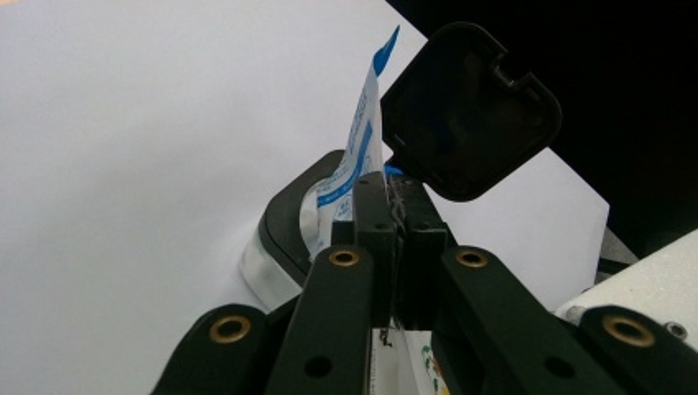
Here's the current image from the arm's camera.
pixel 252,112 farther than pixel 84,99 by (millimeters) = 49
